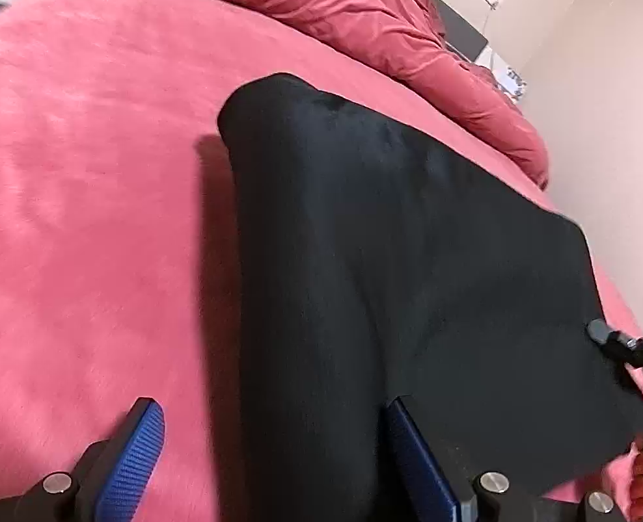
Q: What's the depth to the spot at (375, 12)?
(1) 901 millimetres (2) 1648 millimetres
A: (1) 901 millimetres
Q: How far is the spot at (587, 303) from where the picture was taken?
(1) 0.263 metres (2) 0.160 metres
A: (1) 0.263 metres
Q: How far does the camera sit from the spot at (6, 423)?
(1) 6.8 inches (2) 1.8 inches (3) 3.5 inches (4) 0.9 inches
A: (3) 3.5 inches
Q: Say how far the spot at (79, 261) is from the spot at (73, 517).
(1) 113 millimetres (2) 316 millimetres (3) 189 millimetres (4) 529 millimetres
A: (1) 113 millimetres
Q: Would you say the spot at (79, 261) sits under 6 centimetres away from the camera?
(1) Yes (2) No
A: (2) No
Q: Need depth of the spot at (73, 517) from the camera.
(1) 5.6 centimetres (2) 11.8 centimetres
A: (1) 5.6 centimetres
